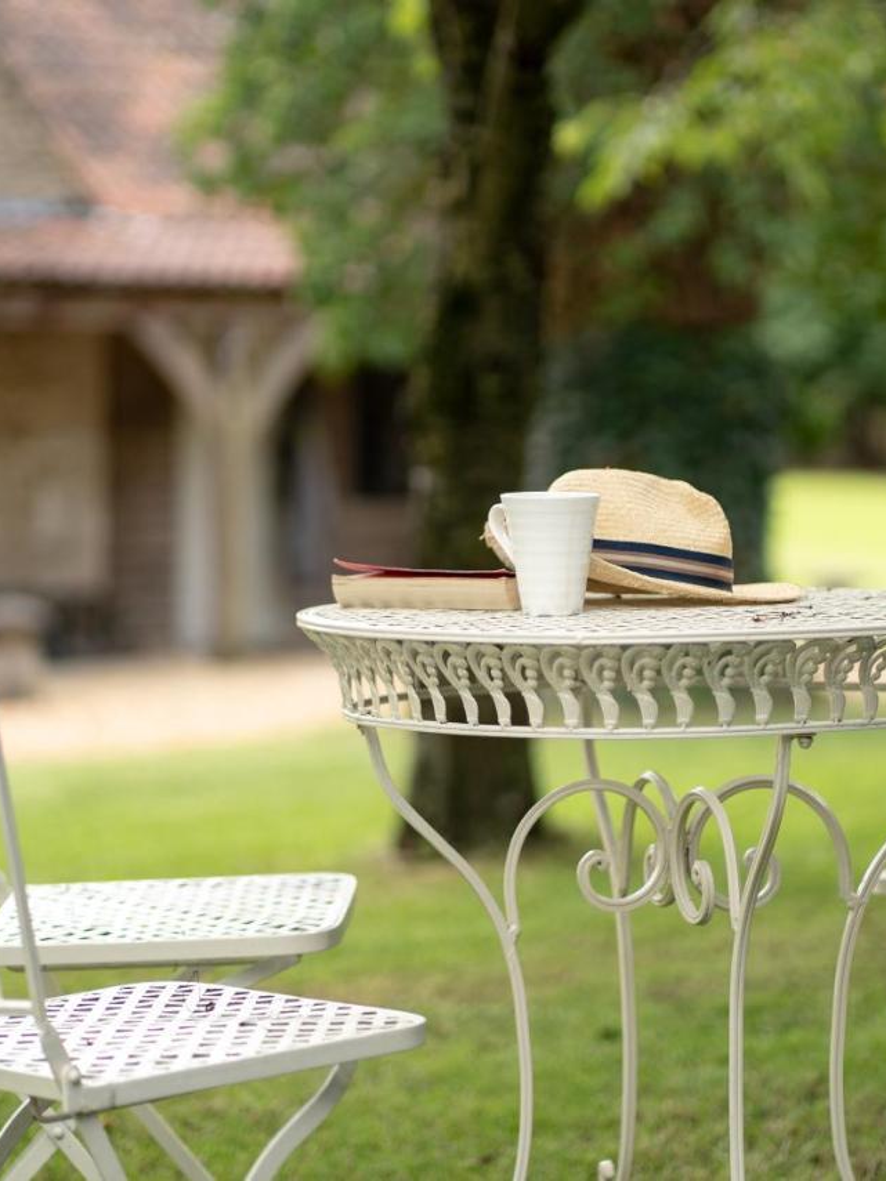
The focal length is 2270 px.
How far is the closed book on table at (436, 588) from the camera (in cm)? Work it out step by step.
Endpoints: (331, 584), (517, 589)
True span ≈ 25.2 cm
Span in pixels = √((517 − 331)² + (589 − 584)²) = 186 px
Distance from the camera = focal length × true span / span in pixels = 2270 × 25.2 / 186 = 307.5 cm
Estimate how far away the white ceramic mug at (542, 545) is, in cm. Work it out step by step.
Endpoints: (542, 491), (542, 616)
True span ≈ 15.9 cm
Span in pixels = 616 − 491 = 125 px
Distance from the camera = focal length × true span / span in pixels = 2270 × 15.9 / 125 = 288.7 cm
